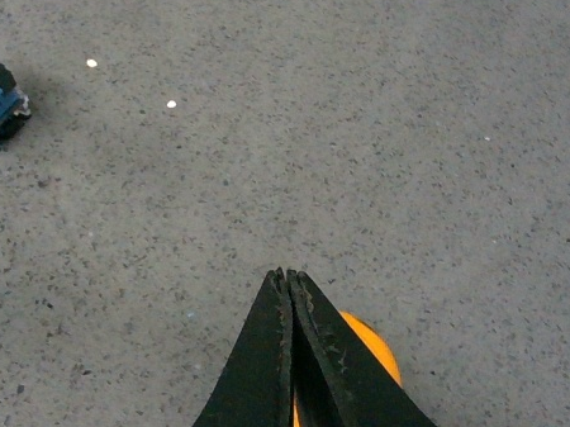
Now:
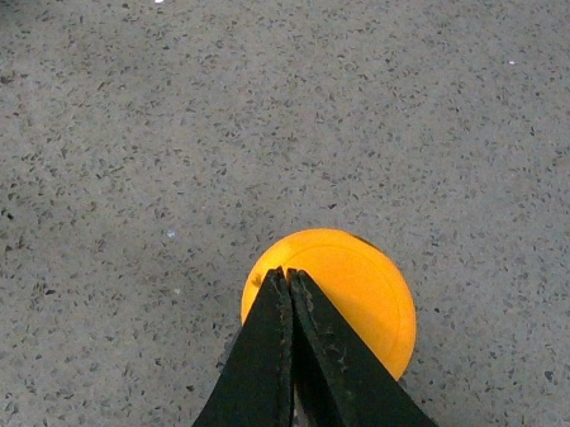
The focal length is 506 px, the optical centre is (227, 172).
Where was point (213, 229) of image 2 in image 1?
[227, 308]
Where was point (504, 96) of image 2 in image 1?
[482, 170]
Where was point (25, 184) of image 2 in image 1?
[62, 276]
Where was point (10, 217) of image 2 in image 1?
[50, 306]
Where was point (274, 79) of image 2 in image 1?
[274, 168]
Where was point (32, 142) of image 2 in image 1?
[66, 238]
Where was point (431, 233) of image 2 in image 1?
[423, 301]
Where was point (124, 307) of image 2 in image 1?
[152, 383]
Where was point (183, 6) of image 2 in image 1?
[192, 109]
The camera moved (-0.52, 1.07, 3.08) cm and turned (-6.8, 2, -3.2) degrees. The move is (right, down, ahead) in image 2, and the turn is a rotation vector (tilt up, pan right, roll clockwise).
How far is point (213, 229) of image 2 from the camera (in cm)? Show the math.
Match in image 1: (227, 308)
Lens distortion: small
Corrected for the turn = (227, 308) rotated by (6.8, -2, 3.2) degrees = (204, 245)
Disparity in y = 245 - 229 = 16 px
Pixels from centre = 245 - 172 = 73 px
Depth = (focal length * move down - pixels from centre * move ahead) / disparity = (506 * 1.07 - 73 * 3.08) / 16 = (541.42 - 224.84) / 16 = 316.58 / 16 = 19.8 cm
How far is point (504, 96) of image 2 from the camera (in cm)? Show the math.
Match in image 1: (482, 170)
Lens distortion: small
Corrected for the turn = (482, 170) rotated by (6.8, -2, 3.2) degrees = (463, 124)
Disparity in x = 463 - 504 = -41 px
Pixels from centre = 463 - 227 = 236 px
Depth = (focal length * move right - pixels from centre * move ahead) / disparity = (506 * (-0.52) - 236 * 3.08) / (-41) = (-263.12 - 726.88) / (-41) = -990 / (-41) = 24.1 cm
